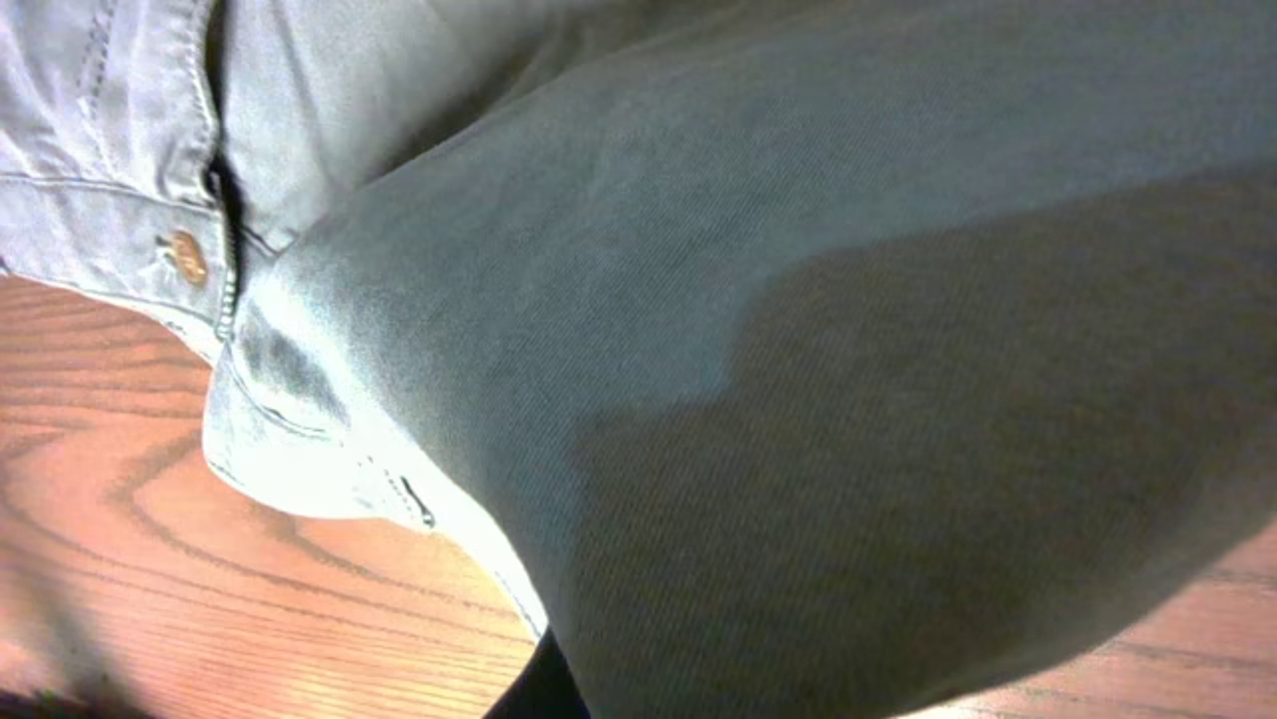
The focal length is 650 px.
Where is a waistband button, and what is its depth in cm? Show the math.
Position in the image: (186, 254)
Endpoints: (175, 232), (201, 284)
Size in pixels = √((201 - 175)² + (284 - 232)²) = 58 px
True size ≈ 1.7 cm
Depth = focal length × true size / size in pixels = 650 × 1.7 / 58 = 19.1 cm
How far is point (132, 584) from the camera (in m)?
0.314
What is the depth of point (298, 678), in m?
0.288
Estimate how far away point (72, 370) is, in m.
0.257
